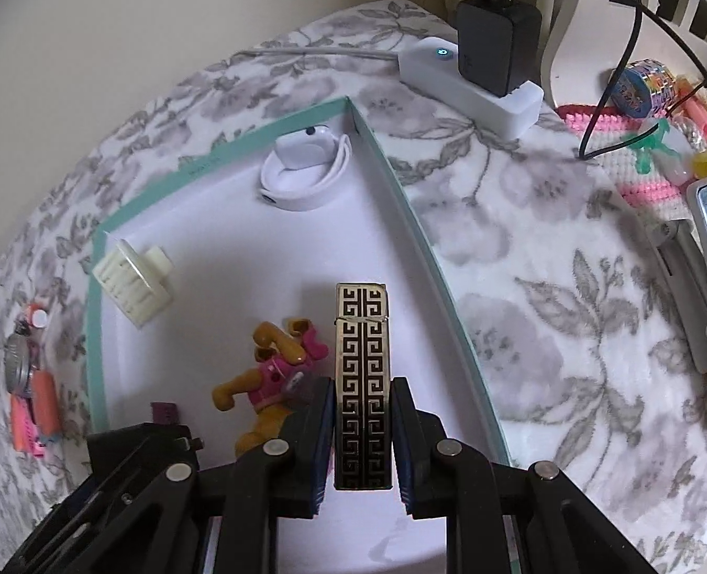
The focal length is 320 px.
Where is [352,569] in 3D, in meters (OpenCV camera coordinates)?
(-0.001, 0.148, 0.121)

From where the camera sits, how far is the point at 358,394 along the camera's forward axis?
11.1 centimetres

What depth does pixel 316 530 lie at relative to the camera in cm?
13.2

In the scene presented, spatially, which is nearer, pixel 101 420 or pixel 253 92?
pixel 101 420

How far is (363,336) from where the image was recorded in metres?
0.120

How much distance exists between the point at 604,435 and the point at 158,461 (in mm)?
223

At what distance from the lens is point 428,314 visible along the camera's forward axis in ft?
0.528

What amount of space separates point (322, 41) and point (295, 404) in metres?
0.363

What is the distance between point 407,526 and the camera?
12.6 centimetres

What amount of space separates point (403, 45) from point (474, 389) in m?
0.318

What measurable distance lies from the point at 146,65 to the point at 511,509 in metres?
0.528

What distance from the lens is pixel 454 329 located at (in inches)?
5.69

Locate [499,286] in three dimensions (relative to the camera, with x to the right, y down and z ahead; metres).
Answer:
(0.079, -0.001, 0.162)

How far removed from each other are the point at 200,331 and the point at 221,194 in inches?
4.06

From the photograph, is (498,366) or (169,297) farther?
(169,297)

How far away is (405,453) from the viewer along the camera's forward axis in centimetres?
7.9

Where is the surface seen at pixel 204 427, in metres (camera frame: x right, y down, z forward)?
(-0.088, 0.081, 0.162)

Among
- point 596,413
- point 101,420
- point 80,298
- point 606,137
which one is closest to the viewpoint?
point 596,413

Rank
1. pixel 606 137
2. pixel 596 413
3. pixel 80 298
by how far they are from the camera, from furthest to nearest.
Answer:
pixel 80 298, pixel 606 137, pixel 596 413

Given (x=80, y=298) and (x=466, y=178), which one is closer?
(x=466, y=178)

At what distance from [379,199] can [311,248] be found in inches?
2.00

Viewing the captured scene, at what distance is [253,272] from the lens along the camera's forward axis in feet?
0.623

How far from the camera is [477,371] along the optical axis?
0.123 metres
